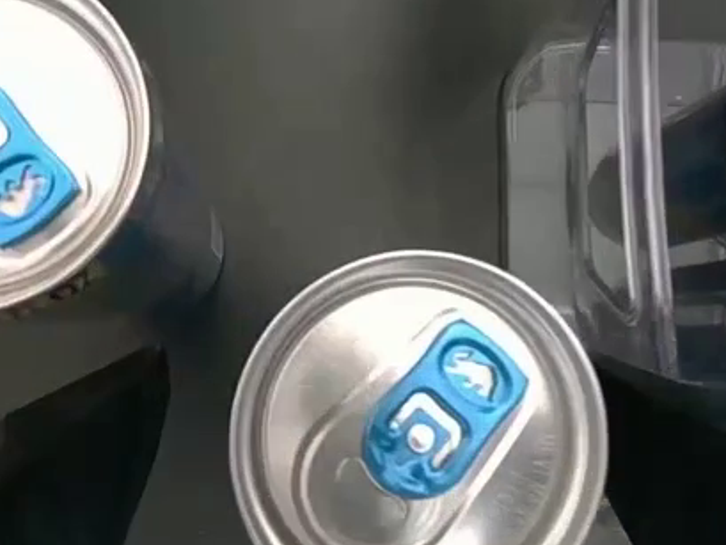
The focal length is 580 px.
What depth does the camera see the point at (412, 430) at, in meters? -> 0.084
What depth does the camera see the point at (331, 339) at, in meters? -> 0.087
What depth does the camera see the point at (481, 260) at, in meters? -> 0.227
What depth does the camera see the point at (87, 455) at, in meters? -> 0.073
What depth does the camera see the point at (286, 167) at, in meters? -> 0.222
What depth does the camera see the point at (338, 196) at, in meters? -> 0.223
